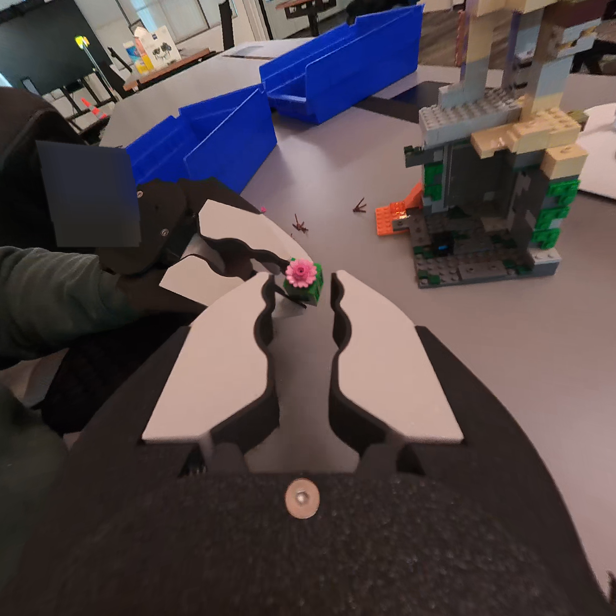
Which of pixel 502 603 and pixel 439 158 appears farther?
pixel 439 158

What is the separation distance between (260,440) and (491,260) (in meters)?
0.25

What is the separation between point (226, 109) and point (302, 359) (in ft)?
1.83

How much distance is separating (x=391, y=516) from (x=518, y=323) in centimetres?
21.3

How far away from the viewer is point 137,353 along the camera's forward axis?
27.5 centimetres

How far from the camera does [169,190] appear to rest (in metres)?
0.20

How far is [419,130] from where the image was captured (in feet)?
1.44

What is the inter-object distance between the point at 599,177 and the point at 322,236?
265mm

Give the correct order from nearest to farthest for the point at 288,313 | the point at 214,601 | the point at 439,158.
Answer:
the point at 214,601 < the point at 288,313 < the point at 439,158

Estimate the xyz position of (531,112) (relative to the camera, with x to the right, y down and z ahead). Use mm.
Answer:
(154, -137, 198)

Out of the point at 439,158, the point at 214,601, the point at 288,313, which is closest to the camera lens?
the point at 214,601

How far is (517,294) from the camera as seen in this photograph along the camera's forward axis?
22.6cm

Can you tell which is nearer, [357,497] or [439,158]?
[357,497]

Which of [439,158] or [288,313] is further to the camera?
[439,158]

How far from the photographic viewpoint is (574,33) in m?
0.15

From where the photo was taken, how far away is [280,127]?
0.63 m

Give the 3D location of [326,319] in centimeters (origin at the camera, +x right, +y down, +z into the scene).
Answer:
(1.6, 0.9, 26.2)

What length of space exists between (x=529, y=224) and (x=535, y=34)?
0.434ft

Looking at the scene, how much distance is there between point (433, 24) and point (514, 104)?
5136mm

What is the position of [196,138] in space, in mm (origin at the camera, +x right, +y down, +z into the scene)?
(-247, -375, 616)

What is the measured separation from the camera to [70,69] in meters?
4.34

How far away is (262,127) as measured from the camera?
509mm

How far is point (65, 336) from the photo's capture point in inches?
11.96
